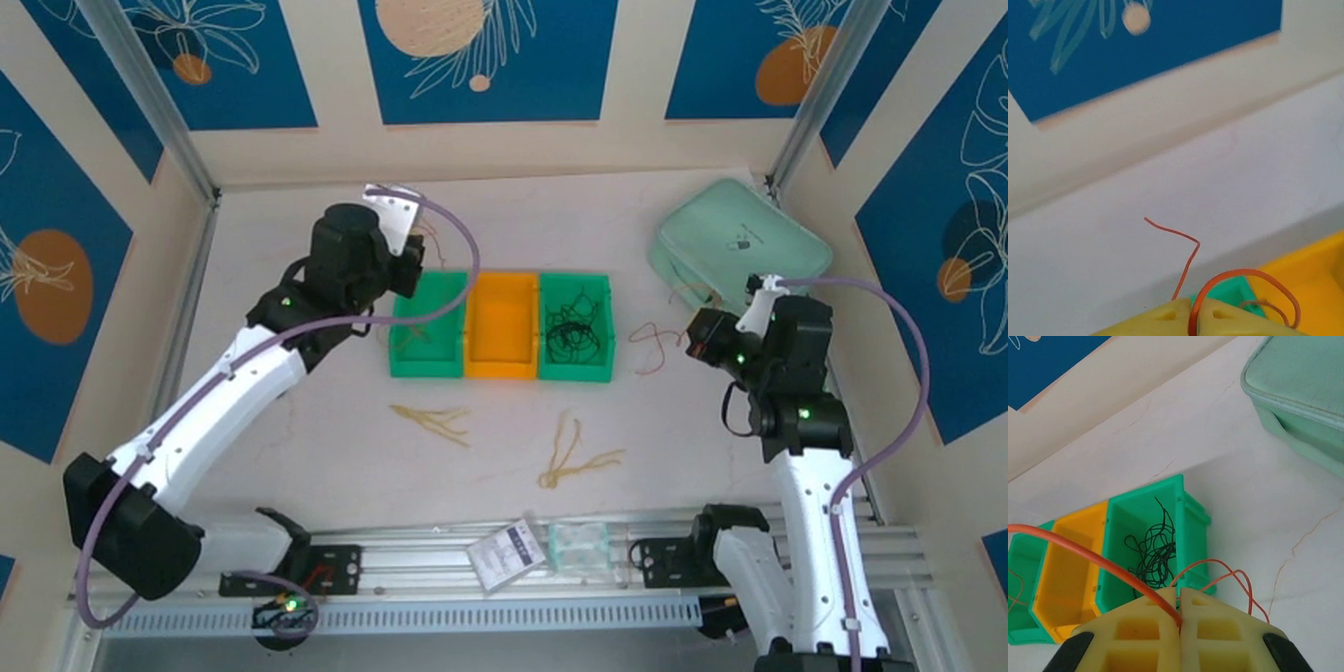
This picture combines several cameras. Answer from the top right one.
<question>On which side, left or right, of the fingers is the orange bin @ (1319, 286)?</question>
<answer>right</answer>
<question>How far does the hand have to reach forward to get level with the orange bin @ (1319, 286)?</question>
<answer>approximately 0.226 meters</answer>
